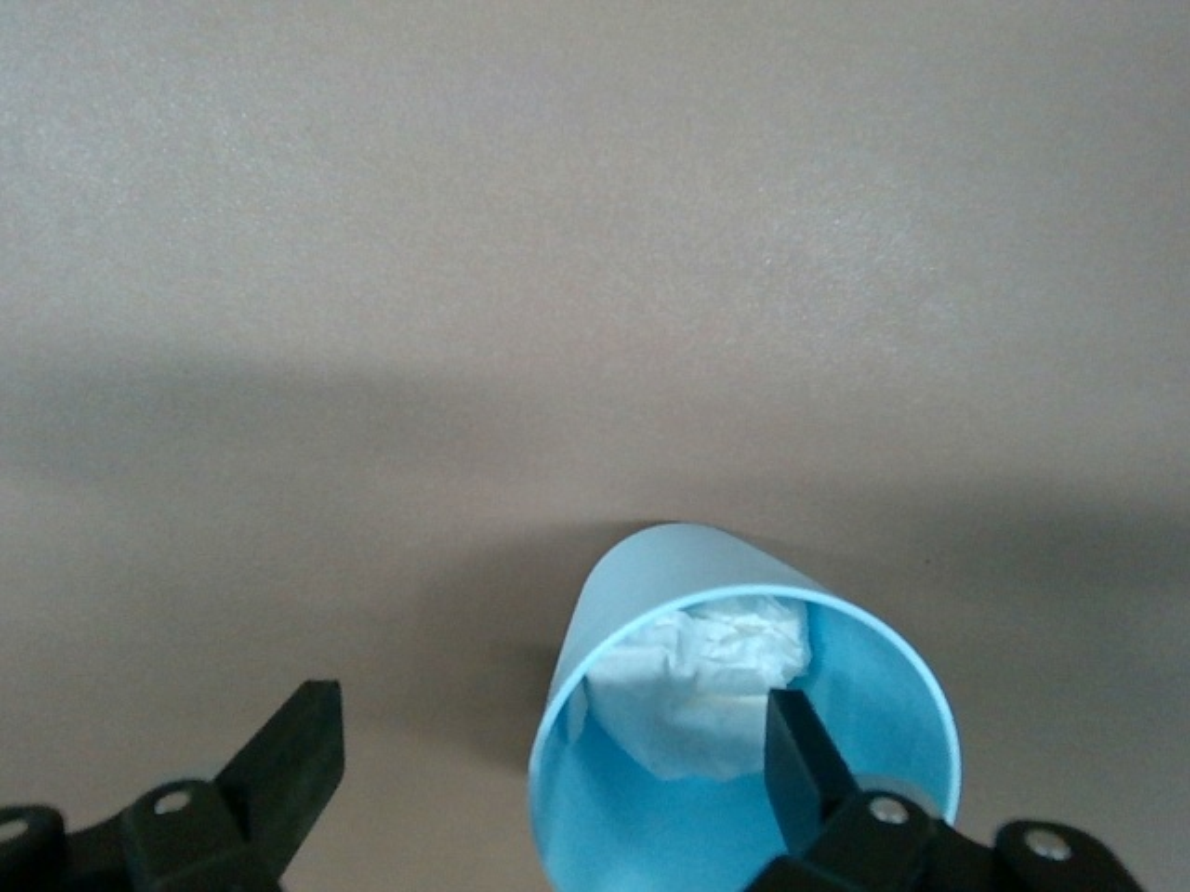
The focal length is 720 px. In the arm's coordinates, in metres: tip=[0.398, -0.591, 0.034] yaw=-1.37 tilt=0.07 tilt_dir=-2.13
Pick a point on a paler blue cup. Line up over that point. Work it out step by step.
Paler blue cup: pixel (618, 827)
Spot straight below the gripper: (555, 726)
Offset right in the picture: about 0.013 m
Offset up in the picture: about -0.022 m
Picture right, in the arm's axes = (cos(yaw), sin(yaw)) = (cos(-1.37), sin(-1.37)) = (0.199, -0.980)
Picture up, in the arm's axes = (-sin(yaw), cos(yaw)) = (0.980, 0.199)
Move = offset right * picture right + offset up * picture up = 0.013 * (0.199, -0.980) + (-0.022) * (0.980, 0.199) = (-0.019, -0.017) m
Target = tip + move = (0.398, -0.591) + (-0.019, -0.017) = (0.379, -0.608) m
Distance to move = sqrt((-0.019)^2 + (-0.017)^2) = 0.025 m
Lined up before moving (within 0.02 m)? 0.025 >= 0.02, so no
